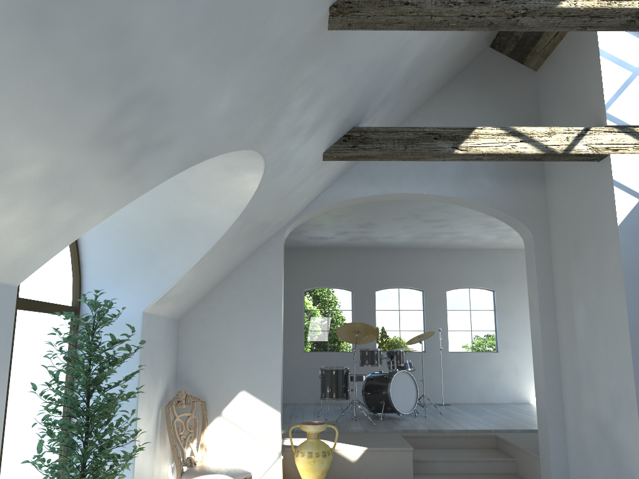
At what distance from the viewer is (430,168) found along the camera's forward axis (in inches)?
229

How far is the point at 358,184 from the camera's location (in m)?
5.78

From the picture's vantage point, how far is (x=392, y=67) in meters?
4.07

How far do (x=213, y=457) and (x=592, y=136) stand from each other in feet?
14.5

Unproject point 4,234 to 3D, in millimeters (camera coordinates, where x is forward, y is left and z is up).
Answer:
(2107, 1199, 20)

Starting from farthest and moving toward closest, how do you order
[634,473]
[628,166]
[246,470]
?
1. [246,470]
2. [628,166]
3. [634,473]

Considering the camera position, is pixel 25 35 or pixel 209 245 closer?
pixel 25 35

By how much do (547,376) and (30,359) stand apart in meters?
4.54

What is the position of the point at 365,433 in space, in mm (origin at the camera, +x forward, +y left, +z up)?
(6979, -586, -2444)

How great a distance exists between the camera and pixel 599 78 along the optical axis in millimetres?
4704

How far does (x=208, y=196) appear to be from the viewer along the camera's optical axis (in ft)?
13.3

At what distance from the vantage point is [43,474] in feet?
11.4

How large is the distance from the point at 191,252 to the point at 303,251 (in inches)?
259

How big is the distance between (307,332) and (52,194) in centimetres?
880

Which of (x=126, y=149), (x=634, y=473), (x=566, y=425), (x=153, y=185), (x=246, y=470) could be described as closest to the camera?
(x=126, y=149)

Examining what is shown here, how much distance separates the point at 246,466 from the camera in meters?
5.24

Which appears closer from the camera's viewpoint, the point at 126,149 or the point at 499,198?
the point at 126,149

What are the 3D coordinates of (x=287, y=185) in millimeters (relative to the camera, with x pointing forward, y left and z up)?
(4522, 258, 441)

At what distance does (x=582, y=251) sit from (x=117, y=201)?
4.12 m

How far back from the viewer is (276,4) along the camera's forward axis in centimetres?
223

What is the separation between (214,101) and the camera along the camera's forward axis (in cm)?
249

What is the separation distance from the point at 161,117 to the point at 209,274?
2.82 m

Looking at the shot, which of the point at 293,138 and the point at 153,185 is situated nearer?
the point at 153,185
